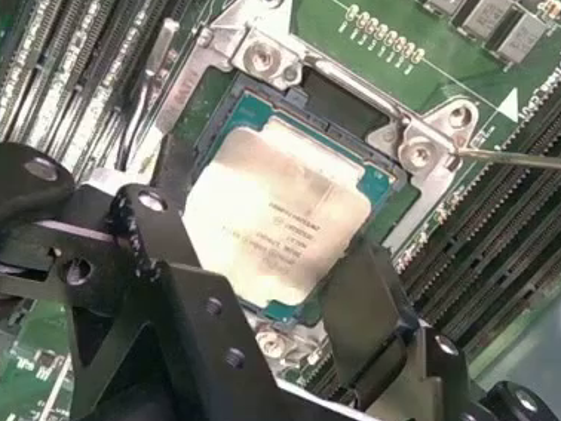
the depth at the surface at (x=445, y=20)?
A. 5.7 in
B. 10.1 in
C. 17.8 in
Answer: A. 5.7 in
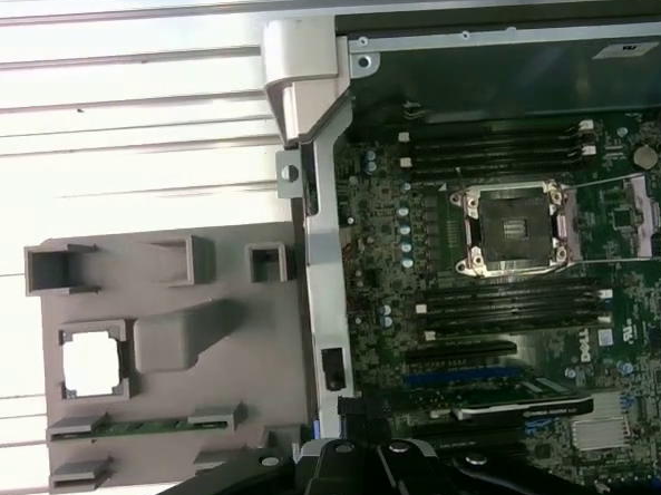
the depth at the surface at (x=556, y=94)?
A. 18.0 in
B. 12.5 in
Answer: B. 12.5 in
